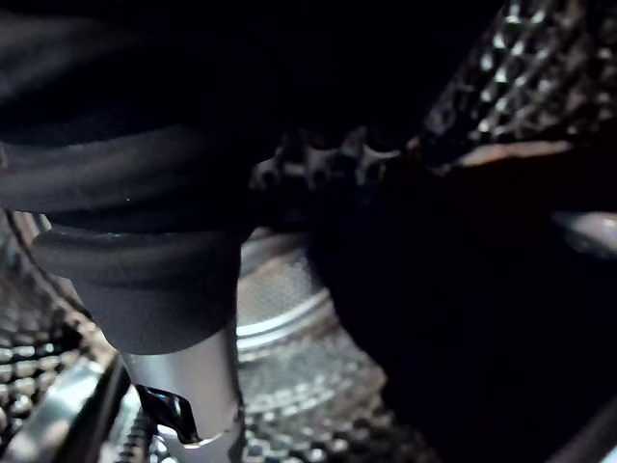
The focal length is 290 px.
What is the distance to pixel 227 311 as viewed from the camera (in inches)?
4.55

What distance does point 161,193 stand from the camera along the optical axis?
6.8 centimetres

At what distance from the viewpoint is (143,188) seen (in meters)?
0.07

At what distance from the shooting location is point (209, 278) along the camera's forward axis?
0.343 feet

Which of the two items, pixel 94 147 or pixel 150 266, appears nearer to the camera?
pixel 94 147

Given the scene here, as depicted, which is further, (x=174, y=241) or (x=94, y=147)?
(x=174, y=241)

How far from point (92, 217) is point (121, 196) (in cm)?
1.5

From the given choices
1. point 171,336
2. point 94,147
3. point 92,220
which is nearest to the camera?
point 94,147

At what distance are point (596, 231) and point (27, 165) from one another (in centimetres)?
17.8

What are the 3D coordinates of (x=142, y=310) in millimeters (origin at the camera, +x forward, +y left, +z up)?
(95, 51, -22)

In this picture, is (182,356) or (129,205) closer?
(129,205)

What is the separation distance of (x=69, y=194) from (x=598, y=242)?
169 mm

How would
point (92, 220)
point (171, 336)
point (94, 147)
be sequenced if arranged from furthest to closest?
point (171, 336)
point (92, 220)
point (94, 147)

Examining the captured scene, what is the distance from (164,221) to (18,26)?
51mm

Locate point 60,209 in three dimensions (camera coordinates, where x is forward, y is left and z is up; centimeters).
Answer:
(7.8, 6.4, 0.9)

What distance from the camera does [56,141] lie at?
0.07 m

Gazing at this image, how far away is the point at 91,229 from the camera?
0.08 metres

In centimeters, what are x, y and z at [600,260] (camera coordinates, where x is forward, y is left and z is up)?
(10.2, -10.7, -0.6)

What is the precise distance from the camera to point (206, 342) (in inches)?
4.36

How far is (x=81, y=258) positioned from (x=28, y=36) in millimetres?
53

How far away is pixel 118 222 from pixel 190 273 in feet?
0.09

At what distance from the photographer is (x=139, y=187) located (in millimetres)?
70

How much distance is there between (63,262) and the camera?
0.265ft
